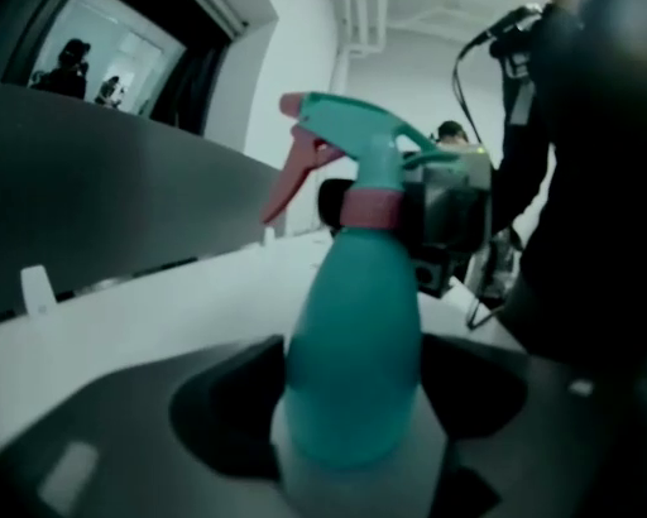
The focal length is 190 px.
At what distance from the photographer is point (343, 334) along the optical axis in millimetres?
63

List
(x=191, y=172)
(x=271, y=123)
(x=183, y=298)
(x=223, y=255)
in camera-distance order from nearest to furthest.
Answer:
(x=183, y=298), (x=191, y=172), (x=223, y=255), (x=271, y=123)

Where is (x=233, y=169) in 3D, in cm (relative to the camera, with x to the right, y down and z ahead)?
(-21.7, -20.4, 40.5)

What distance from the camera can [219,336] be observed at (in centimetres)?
18.7

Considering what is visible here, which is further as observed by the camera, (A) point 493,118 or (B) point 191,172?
(A) point 493,118

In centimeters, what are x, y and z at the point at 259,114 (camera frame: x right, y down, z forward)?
(-28.2, -58.6, 65.2)

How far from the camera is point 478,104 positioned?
1243mm

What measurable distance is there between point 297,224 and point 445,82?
221.2cm

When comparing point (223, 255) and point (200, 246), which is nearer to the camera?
point (200, 246)

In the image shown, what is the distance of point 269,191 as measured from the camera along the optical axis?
1.842ft

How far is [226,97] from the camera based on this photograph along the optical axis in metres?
0.611

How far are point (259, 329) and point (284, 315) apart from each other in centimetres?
4.2

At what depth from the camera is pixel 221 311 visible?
0.232 metres

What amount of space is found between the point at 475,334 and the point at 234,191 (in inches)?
21.72

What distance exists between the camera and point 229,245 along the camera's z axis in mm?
456

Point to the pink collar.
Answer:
(365, 209)

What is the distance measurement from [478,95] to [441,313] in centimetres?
255.4

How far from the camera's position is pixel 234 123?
62.9 cm
